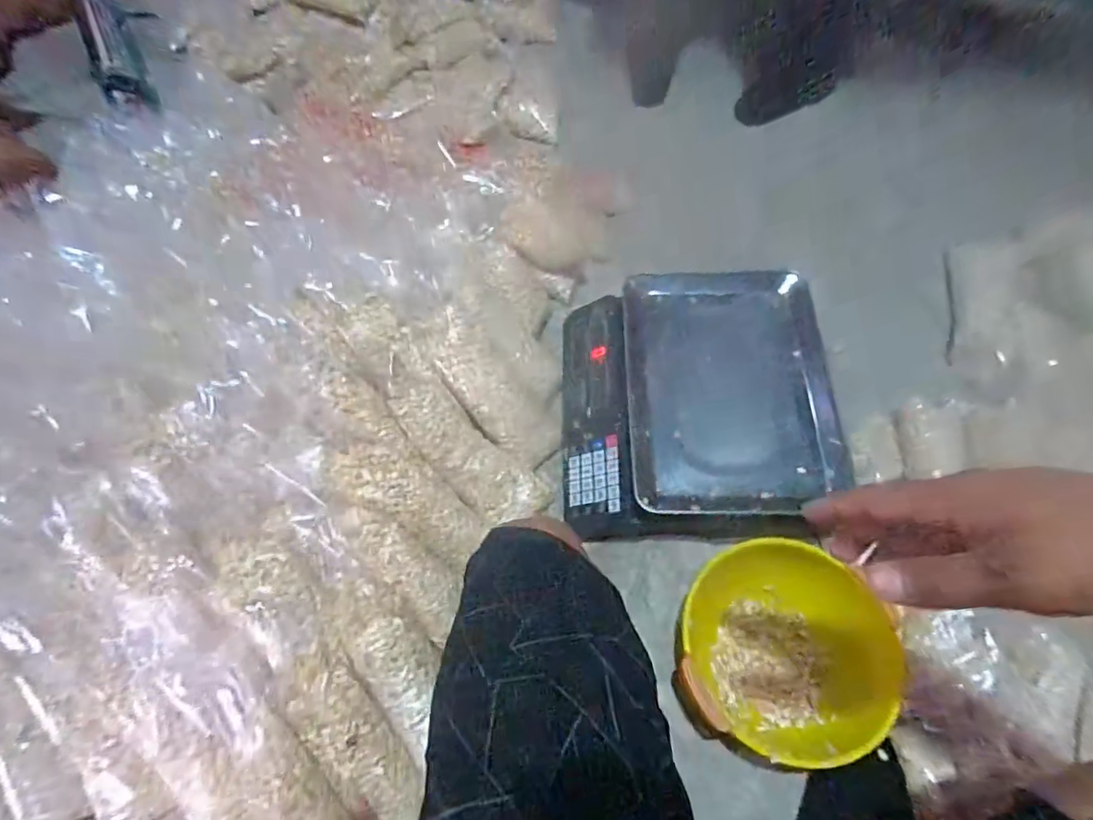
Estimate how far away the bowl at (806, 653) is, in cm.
60.5
